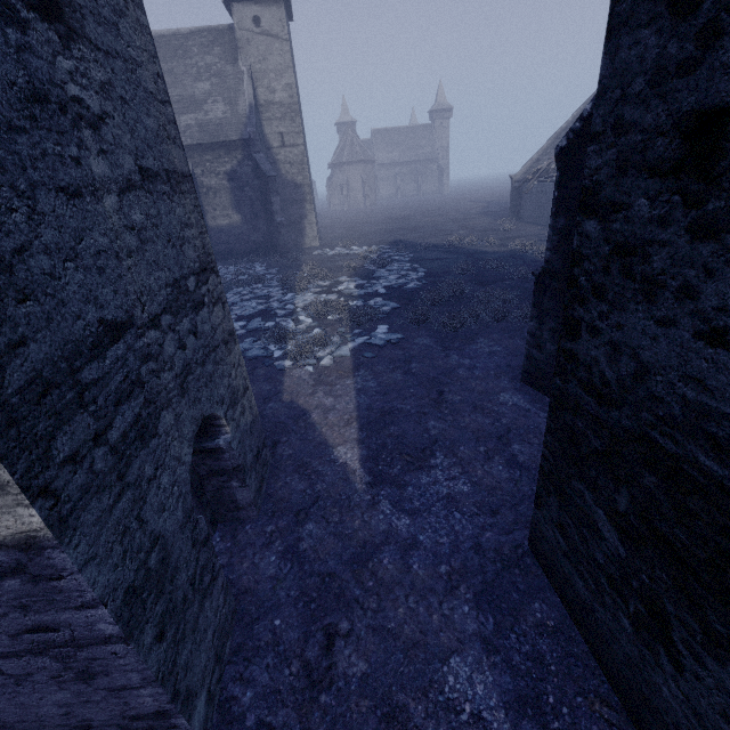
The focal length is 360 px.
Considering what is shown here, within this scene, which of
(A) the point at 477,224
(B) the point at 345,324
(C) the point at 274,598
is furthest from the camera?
(A) the point at 477,224

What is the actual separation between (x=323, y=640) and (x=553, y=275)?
6000 mm

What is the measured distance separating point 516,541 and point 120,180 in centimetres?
518

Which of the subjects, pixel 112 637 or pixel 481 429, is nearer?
pixel 112 637

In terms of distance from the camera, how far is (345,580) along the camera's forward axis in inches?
159

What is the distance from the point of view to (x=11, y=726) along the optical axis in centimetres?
251

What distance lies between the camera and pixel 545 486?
361cm

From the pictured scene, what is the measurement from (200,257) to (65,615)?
326cm

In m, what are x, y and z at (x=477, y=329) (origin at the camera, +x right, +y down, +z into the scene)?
(3.02, -0.96, 9.80)

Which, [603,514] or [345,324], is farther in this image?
[345,324]

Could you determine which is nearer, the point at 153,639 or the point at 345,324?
the point at 153,639

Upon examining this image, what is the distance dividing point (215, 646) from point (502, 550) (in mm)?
3083

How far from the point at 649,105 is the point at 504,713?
432cm

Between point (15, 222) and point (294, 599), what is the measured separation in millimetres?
3967

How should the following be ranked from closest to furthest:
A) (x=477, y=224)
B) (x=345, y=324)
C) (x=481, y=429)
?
(x=481, y=429) → (x=345, y=324) → (x=477, y=224)

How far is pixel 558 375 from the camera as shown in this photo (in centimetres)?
315

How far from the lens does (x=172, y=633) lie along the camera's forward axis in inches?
104

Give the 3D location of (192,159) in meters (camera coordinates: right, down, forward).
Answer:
(-10.50, -12.52, 22.19)

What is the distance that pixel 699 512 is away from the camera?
1955 millimetres

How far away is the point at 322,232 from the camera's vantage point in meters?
35.3

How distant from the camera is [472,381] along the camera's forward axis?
7.60 meters

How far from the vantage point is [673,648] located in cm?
228

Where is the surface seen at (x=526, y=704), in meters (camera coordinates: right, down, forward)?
(1.31, 2.76, 2.97)
